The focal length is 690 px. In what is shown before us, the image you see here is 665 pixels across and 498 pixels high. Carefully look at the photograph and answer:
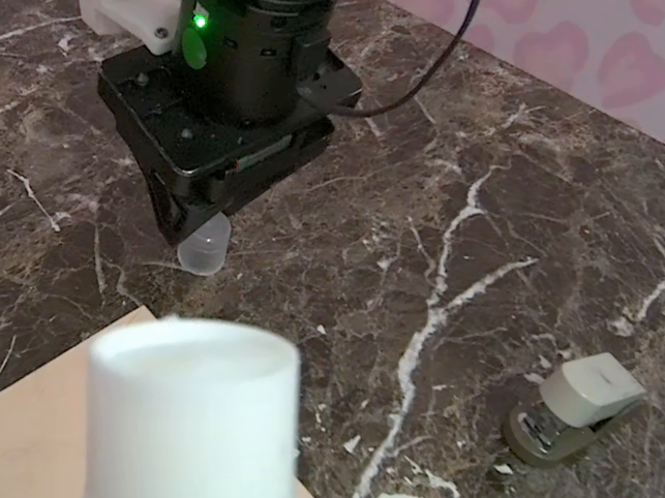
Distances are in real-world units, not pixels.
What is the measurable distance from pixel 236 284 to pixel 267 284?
0.057 ft

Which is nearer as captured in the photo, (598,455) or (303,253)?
(598,455)

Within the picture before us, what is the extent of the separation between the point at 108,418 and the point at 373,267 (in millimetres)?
350

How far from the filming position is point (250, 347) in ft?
0.25

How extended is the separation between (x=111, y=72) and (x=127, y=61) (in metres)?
0.01

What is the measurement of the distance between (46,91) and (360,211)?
0.22 meters

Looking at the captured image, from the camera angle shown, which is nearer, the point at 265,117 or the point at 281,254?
the point at 265,117

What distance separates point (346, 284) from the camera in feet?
1.30

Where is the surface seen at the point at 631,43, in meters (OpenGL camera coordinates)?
(0.241, 0.164, -0.646)

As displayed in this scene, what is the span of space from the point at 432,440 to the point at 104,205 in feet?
0.68

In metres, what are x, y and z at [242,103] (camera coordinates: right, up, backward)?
(-0.036, 0.052, -0.264)

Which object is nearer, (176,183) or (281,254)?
(176,183)

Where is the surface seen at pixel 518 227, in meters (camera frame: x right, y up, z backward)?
(0.111, 0.014, -0.477)

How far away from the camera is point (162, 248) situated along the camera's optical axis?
1.227 ft

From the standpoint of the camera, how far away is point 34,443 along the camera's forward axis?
277 millimetres

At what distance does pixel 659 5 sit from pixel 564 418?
1.358ft

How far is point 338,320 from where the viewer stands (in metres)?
0.38

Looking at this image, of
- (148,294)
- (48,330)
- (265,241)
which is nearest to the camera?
(48,330)

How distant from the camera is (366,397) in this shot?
352 mm

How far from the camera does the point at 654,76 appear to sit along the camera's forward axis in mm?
650

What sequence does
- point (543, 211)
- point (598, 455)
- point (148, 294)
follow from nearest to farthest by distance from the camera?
point (148, 294) → point (598, 455) → point (543, 211)

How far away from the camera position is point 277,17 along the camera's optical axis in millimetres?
235

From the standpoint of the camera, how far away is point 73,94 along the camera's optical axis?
0.44 meters
